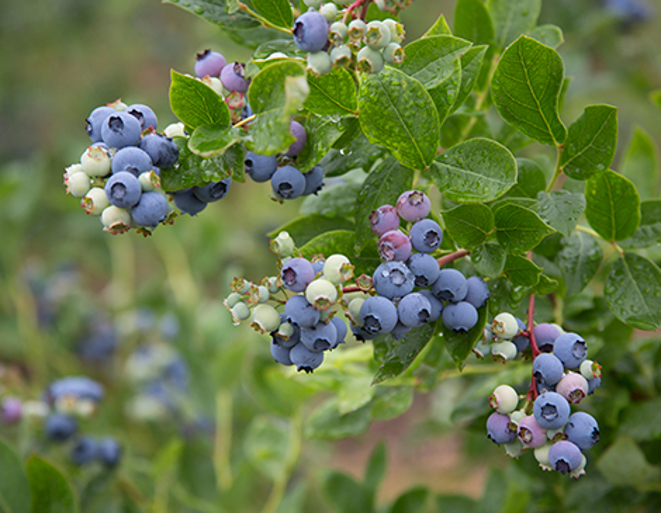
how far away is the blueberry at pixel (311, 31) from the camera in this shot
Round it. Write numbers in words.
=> thirty-four centimetres
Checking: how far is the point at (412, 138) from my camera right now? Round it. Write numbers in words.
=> thirty-seven centimetres
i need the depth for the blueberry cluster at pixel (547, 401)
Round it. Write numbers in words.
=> thirty-five centimetres
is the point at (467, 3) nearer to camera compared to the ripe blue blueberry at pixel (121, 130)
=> no
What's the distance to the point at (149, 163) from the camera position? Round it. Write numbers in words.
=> thirty-six centimetres
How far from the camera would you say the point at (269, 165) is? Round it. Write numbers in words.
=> thirty-seven centimetres
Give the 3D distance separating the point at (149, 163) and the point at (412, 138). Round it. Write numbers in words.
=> eleven centimetres
